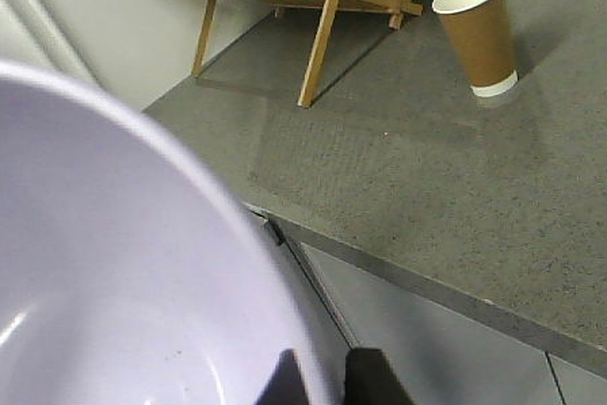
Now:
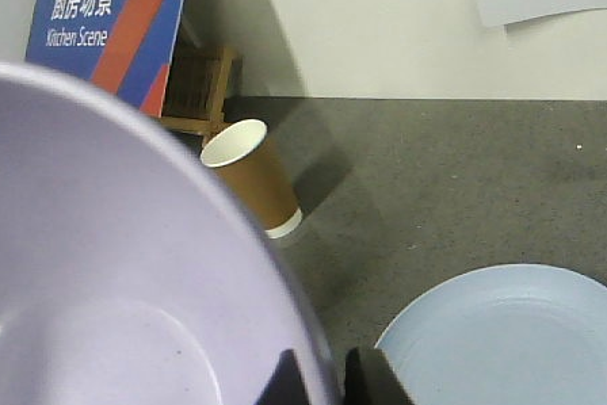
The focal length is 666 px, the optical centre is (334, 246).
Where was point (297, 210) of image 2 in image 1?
[513, 70]
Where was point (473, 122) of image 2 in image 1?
out of view
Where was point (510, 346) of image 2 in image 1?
out of view
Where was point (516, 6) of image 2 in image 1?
out of view
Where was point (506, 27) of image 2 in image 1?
out of view
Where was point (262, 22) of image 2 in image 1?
out of view
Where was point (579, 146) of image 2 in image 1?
out of view
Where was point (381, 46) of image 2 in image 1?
out of view
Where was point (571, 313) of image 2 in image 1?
out of view
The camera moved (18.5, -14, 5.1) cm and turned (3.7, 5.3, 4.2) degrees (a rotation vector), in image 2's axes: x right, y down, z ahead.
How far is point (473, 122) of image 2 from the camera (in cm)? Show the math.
Match in image 1: out of view, so can't triangulate
Depth by eye: about 84.9 cm
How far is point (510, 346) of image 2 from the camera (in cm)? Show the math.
Match in image 1: out of view, so can't triangulate
Depth by eye: about 55.7 cm
